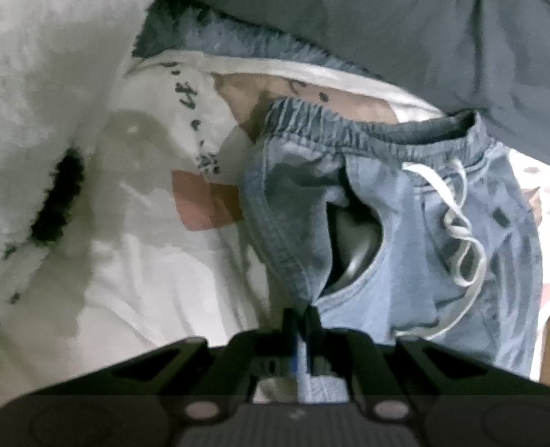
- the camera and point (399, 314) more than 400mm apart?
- No.
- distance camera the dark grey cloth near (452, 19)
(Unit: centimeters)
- Roughly 20.4cm from the viewpoint.
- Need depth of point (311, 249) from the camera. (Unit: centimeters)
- Point (311, 249) sits about 16.3cm away.
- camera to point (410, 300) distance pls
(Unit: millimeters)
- Roughly 246mm.
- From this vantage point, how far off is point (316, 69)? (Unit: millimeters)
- About 273mm from the camera.
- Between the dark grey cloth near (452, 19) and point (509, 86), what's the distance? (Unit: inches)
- About 4.8in.
